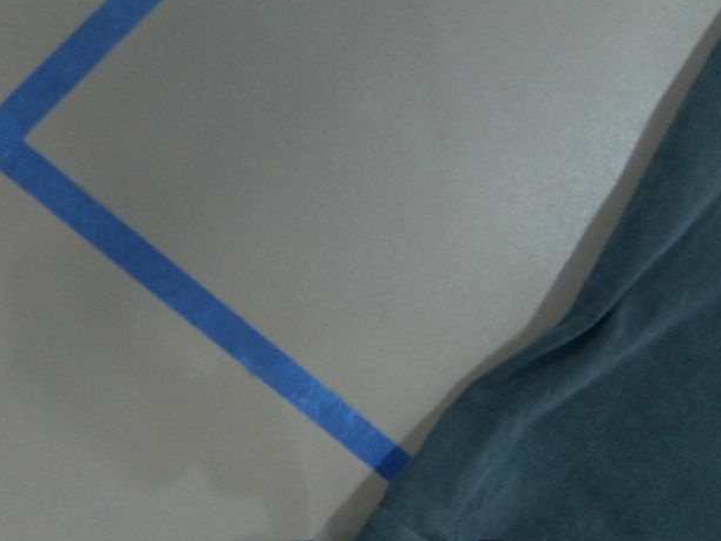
How far from the spot at 294,495 is the spot at 96,508? Answer in a sentence. Answer: The actual distance between the spot at 96,508 and the spot at 294,495 is close to 0.055m.
Distance from camera: which is greater, the spot at 96,508 or the spot at 681,271? Answer in a sentence. Answer: Of the spot at 96,508 and the spot at 681,271, the one sitting further away is the spot at 681,271.
In this picture, how far from the camera is the spot at 374,411? Answer in a sentence. Answer: Seen from the camera, the spot at 374,411 lies at a depth of 0.166m.
I'd like the distance from the camera to the spot at 294,495. Tell me briefly. Answer: The camera is separated from the spot at 294,495 by 0.162m.
What depth would a depth sensor at the camera report for the spot at 212,174? Tell me briefly. Answer: The spot at 212,174 is at a depth of 0.157m.
